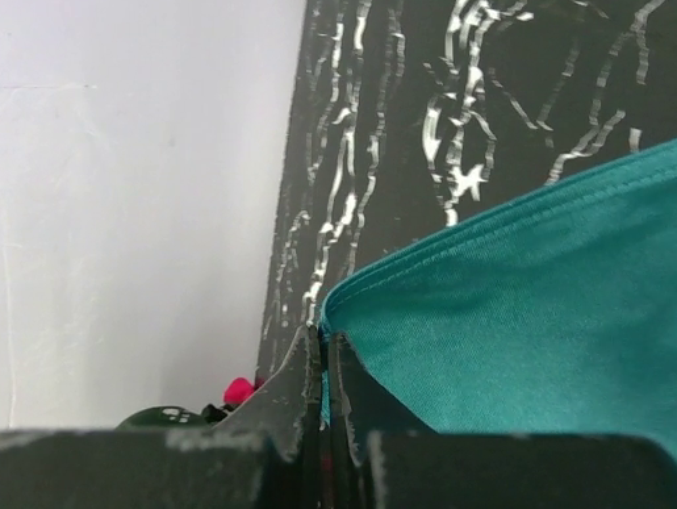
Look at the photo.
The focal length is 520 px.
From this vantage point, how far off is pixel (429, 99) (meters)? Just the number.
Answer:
0.250
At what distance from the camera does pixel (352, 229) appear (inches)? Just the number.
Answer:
12.4
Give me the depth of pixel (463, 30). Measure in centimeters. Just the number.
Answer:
22.9
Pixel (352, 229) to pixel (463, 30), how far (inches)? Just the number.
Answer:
5.0
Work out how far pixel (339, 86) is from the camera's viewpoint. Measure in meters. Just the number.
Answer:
0.348
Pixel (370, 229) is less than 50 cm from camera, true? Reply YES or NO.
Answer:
YES
